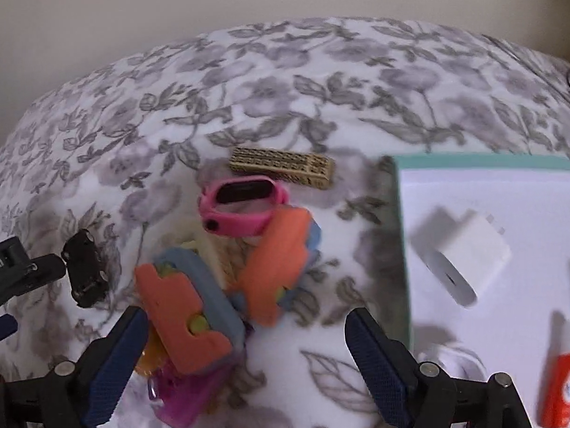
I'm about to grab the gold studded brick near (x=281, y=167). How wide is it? roughly 23 mm
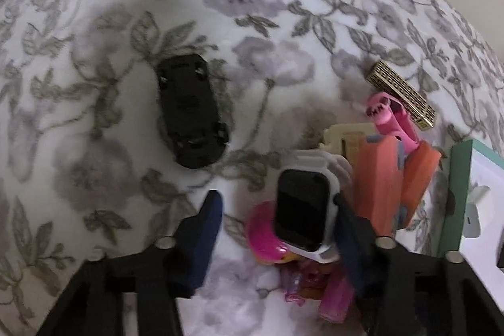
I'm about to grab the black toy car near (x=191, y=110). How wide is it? roughly 36 mm
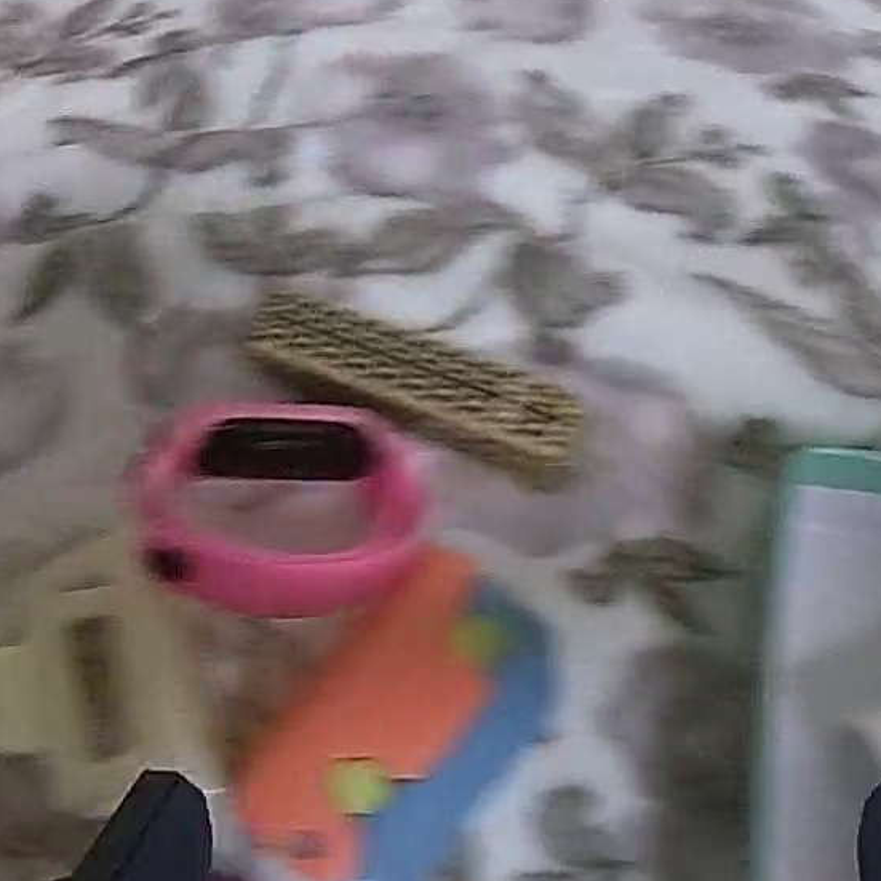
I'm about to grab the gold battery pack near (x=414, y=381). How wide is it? roughly 24 mm
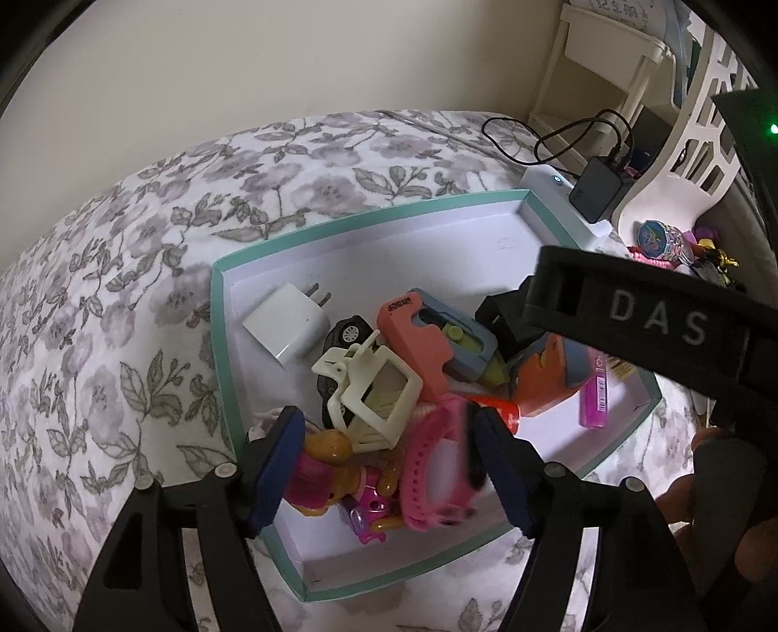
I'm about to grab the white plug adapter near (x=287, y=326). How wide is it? roughly 42 mm
